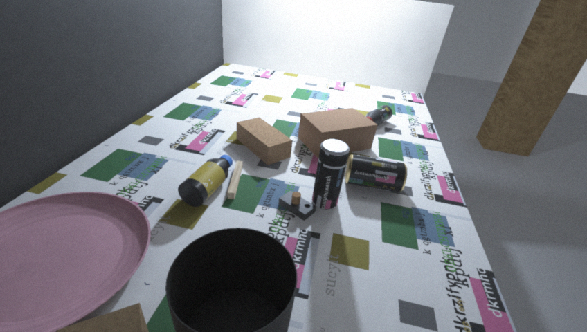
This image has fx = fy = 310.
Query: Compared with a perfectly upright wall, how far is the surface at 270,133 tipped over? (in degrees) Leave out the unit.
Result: 90
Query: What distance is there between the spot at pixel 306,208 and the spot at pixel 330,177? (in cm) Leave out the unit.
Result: 7.6
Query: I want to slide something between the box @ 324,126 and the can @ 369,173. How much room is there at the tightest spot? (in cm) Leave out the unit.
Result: 7.7
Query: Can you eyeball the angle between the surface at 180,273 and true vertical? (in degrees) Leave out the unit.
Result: 1
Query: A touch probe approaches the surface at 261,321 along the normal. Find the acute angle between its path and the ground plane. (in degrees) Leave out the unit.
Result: 90
